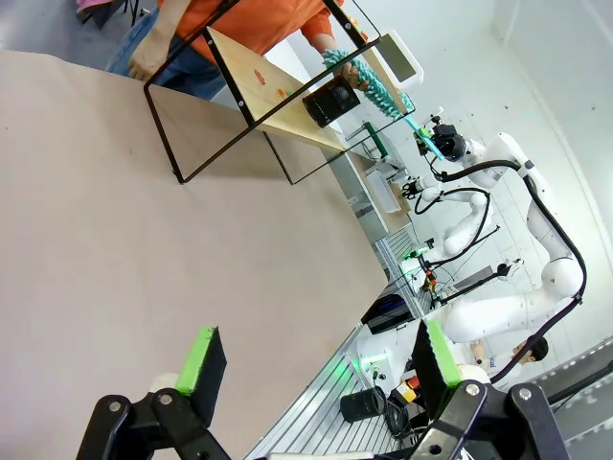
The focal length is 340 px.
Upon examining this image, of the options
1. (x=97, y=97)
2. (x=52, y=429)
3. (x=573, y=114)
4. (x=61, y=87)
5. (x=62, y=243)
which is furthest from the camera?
(x=573, y=114)

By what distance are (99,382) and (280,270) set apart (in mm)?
411

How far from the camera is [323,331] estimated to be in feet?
2.148

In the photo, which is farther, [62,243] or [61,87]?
[61,87]

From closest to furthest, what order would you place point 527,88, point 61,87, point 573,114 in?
1. point 61,87
2. point 573,114
3. point 527,88

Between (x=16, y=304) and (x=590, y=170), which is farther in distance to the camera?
(x=590, y=170)

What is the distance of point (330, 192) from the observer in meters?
1.155

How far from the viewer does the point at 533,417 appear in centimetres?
7.5

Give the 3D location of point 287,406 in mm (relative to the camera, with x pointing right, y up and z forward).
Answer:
(-37, -228, 458)

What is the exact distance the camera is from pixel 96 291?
0.984ft

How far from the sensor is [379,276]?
45.41 inches

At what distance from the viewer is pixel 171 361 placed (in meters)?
0.339

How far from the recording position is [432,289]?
246.5cm

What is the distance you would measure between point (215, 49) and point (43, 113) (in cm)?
26.1

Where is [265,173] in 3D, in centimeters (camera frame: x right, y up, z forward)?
(-11.1, 17.1, 78.4)

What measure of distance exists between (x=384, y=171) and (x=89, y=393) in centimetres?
273.6

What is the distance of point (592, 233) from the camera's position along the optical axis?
280.3cm

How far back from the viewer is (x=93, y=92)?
0.409m

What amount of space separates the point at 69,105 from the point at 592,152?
142.12 inches

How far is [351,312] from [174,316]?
1.657ft

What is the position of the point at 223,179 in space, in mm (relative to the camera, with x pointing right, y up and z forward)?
(-166, 125, 616)

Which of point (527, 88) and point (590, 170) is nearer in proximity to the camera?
point (590, 170)

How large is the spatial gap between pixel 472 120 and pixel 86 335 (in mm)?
3875
